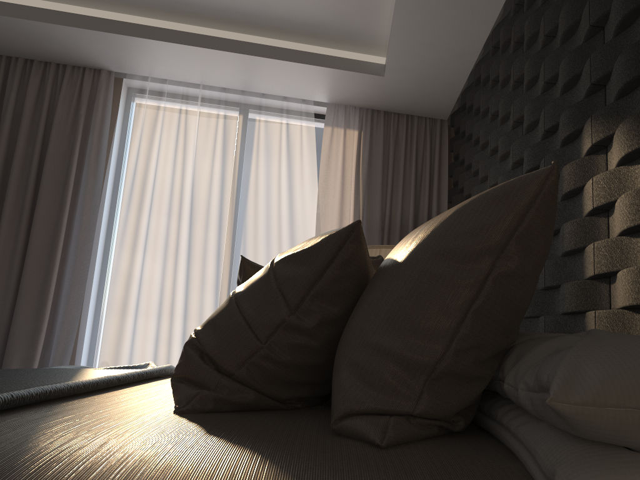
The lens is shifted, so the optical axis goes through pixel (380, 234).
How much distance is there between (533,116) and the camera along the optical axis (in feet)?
7.43

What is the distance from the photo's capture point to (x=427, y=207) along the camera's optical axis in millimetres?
4155

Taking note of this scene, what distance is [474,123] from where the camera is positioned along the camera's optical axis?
3471 millimetres

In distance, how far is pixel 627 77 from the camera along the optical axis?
4.84 feet

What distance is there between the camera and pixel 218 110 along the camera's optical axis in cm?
398

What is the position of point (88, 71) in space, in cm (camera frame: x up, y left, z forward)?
(112, 201, 378)

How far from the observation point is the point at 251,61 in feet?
11.7

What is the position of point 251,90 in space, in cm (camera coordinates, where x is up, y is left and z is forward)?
(105, 94, 401)

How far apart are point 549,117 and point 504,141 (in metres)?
0.61

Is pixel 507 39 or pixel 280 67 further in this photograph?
pixel 280 67

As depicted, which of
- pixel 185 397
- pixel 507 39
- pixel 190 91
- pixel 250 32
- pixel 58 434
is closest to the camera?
pixel 58 434

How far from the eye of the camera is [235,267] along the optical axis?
12.7 ft

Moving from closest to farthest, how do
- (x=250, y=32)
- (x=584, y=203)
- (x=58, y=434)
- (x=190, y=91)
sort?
1. (x=58, y=434)
2. (x=584, y=203)
3. (x=250, y=32)
4. (x=190, y=91)

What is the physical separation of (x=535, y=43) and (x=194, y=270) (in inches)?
101

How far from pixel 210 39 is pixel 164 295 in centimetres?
168

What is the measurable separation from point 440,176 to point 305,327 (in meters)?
3.26

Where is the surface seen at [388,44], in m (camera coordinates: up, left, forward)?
(1.18, -0.05, 3.42)

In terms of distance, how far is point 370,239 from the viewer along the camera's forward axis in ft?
13.2

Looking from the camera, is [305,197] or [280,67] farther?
[305,197]

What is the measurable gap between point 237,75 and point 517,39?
6.65 ft

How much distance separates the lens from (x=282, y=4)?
10.6 feet

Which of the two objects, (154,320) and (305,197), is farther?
(305,197)

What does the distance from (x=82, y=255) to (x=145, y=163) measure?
2.40 feet
